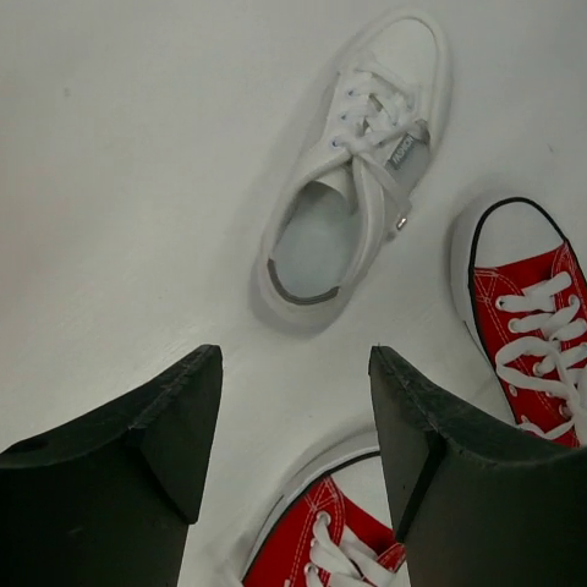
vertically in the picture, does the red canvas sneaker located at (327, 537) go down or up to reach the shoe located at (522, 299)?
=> up
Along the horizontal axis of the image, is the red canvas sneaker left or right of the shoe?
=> left
